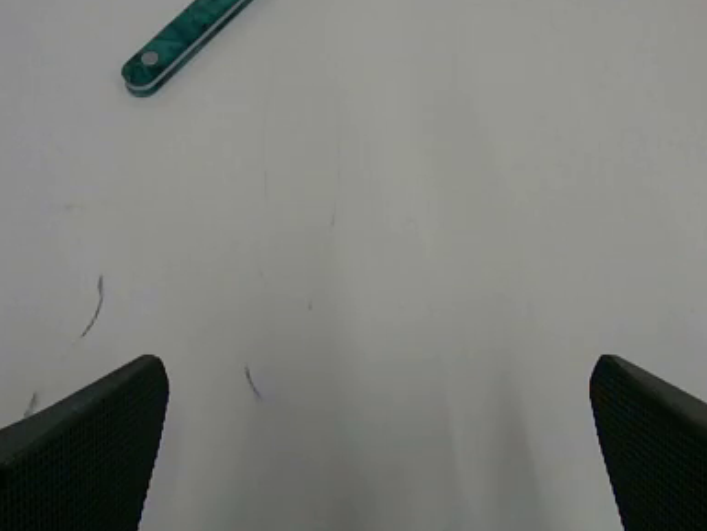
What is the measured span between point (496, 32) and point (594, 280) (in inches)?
4.21

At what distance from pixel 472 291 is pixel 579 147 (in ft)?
0.223

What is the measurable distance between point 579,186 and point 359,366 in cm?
9.6

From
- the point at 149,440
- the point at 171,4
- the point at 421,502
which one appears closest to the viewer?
the point at 149,440

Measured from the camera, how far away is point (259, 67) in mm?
264

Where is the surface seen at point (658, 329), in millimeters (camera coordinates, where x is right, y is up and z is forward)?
(92, -19, 211)

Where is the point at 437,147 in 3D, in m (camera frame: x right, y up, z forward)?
(0.029, 0.040, 0.245)

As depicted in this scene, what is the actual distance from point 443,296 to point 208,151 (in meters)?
0.094

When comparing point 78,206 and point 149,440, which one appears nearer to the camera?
point 149,440

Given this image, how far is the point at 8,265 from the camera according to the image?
0.227 metres

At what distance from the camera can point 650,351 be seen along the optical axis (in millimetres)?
207

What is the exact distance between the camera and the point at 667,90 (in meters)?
0.255

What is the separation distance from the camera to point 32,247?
0.230m

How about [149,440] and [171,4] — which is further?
[171,4]

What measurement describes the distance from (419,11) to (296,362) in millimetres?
147

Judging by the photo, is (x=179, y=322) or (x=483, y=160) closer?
(x=179, y=322)

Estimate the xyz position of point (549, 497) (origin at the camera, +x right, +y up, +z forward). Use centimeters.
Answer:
(5.3, -6.2, 18.8)

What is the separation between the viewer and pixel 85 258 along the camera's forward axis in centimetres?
22.8

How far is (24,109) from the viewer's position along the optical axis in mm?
257

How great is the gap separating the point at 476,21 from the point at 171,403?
0.177 meters

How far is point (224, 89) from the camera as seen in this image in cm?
25.9

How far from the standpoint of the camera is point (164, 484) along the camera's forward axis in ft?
0.634

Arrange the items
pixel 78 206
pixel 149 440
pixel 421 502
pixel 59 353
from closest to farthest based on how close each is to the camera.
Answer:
pixel 149 440, pixel 421 502, pixel 59 353, pixel 78 206
